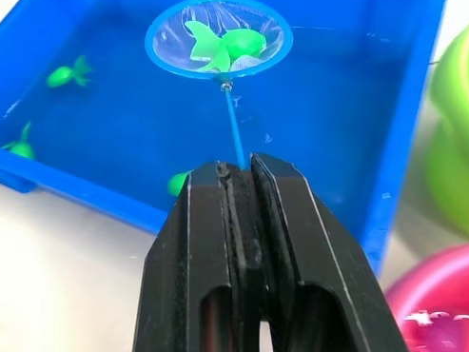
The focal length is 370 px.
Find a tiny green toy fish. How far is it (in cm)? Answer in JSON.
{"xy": [64, 73], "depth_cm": 31.3}
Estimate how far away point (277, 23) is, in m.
0.19
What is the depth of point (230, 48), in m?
0.20
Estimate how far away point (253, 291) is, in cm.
6.1
